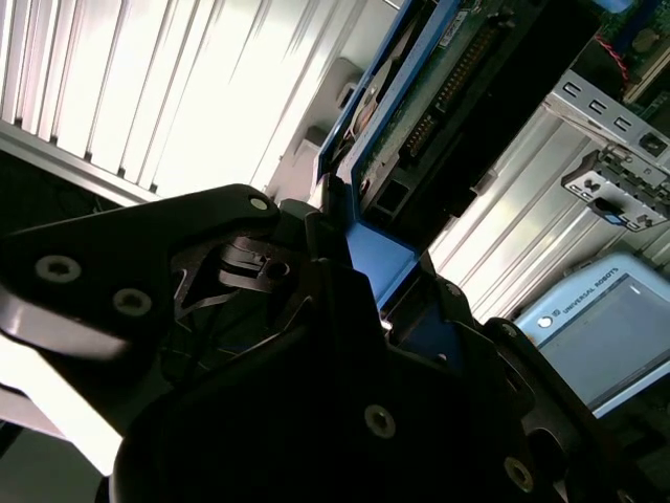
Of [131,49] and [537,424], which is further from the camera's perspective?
[131,49]

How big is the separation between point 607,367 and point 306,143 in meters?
0.513

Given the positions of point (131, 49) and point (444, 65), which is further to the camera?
point (131, 49)

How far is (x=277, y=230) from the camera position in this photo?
114 millimetres

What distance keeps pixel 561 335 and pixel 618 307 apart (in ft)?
0.246

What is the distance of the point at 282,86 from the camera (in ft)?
1.394

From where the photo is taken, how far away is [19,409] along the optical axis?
7.7 cm

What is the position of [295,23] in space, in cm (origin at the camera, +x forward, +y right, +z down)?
(39.5, -3.6, -21.7)

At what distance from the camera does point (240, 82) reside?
1.391 feet

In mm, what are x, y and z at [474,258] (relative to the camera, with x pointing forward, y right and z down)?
(521, 178, 11)

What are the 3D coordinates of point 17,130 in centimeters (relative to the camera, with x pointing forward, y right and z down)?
(46.0, -35.5, -13.3)

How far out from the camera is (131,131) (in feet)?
1.494

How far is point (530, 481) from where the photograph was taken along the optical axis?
7.0cm

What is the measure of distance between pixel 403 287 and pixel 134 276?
8.5 cm

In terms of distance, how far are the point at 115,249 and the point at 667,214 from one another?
415 mm

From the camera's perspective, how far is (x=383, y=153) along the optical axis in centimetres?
14.1

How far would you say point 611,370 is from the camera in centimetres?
57.1

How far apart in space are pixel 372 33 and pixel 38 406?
1.349 feet

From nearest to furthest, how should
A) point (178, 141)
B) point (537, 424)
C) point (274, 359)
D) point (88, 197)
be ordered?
point (274, 359)
point (537, 424)
point (178, 141)
point (88, 197)

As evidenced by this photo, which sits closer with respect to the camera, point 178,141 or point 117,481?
point 117,481

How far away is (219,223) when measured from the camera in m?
0.095

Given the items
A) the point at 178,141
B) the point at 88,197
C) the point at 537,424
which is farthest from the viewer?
the point at 88,197

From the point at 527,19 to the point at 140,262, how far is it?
10.6 centimetres
